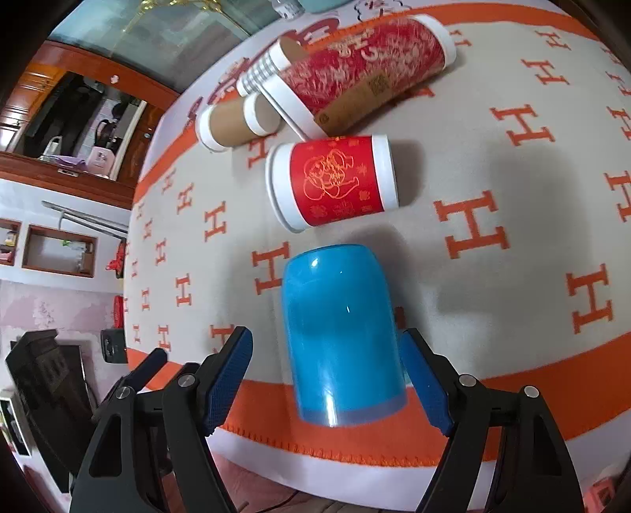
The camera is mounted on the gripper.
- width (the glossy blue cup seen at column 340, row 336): 6 centimetres
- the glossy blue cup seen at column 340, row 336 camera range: 12 centimetres
